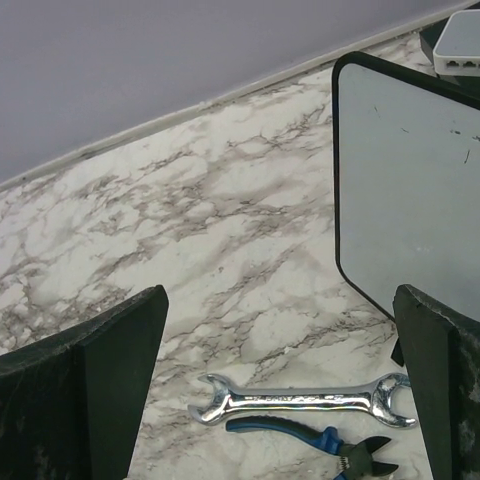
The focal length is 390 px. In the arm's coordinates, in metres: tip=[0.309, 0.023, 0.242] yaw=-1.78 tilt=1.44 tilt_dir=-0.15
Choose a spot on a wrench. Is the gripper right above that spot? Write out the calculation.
Wrench: pixel (369, 399)
Where the gripper would land: (389, 396)
Error right in the picture ≈ -0.017 m
Error up in the picture ≈ -0.001 m
Picture right, in the arm's axes = (cos(yaw), sin(yaw)) = (cos(-1.78), sin(-1.78)) = (-0.208, -0.978)
Picture up, in the arm's axes = (-sin(yaw), cos(yaw)) = (0.978, -0.208)
Move = error right · picture right + error up · picture up = -0.017 · (-0.208, -0.978) + (-0.001) · (0.978, -0.208) = (0.003, 0.017) m
New position = tip + move = (0.309, 0.023) + (0.003, 0.017) = (0.312, 0.040) m
Length of the move = √(0.003² + 0.017²) = 0.017 m
Lined up (within 0.02 m)? 0.017 < 0.02, so yes
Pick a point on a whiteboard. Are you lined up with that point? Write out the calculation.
Whiteboard: pixel (469, 202)
Where the gripper would land: (389, 396)
Error right in the picture ≈ 0.081 m
Error up in the picture ≈ 0.065 m
Picture right, in the arm's axes = (cos(yaw), sin(yaw)) = (cos(-1.78), sin(-1.78)) = (-0.208, -0.978)
Picture up, in the arm's axes = (-sin(yaw), cos(yaw)) = (0.978, -0.208)
Move = error right · picture right + error up · picture up = 0.081 · (-0.208, -0.978) + 0.065 · (0.978, -0.208) = (0.047, -0.093) m
New position = tip + move = (0.309, 0.023) + (0.047, -0.093) = (0.356, -0.070) m
Length of the move = √(0.047² + (-0.093)²) = 0.104 m
Lined up (within 0.02 m)? 0.104 ≥ 0.02, so no
